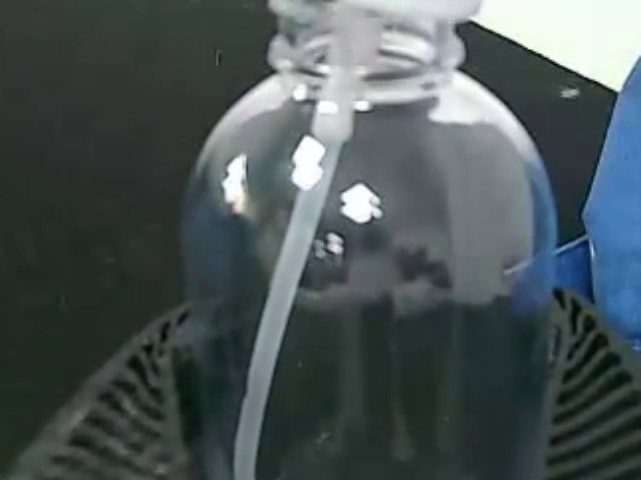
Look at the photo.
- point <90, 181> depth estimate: 0.24m
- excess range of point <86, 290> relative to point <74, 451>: 0.11m
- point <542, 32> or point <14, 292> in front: point <14, 292>
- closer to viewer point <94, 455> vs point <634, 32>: point <94, 455>
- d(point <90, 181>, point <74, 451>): 0.15m
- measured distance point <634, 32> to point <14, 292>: 0.35m
